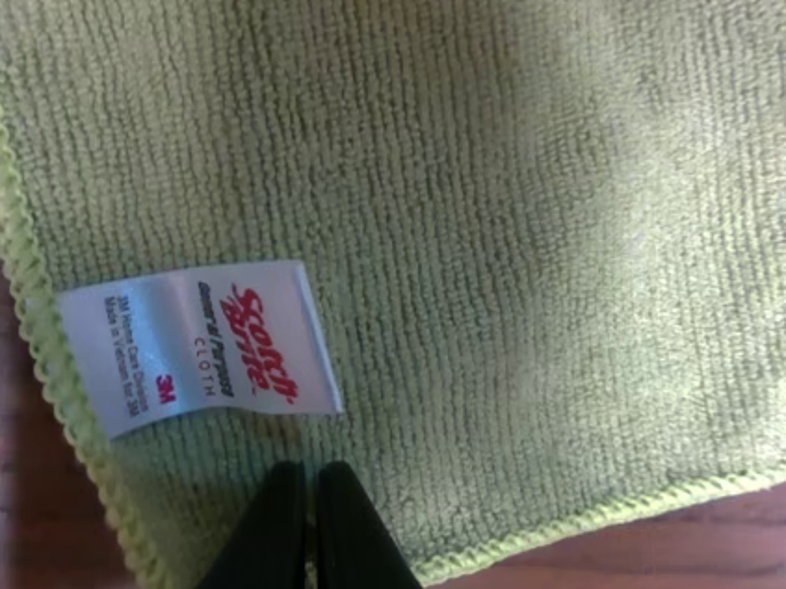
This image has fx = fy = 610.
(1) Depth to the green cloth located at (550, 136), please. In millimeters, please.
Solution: 100
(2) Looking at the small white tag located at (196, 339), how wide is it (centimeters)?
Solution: 2.1
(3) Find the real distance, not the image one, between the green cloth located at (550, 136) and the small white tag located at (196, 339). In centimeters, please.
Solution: 6.7
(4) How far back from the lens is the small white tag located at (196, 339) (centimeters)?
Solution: 9.1
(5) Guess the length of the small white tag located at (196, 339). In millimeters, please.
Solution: 37
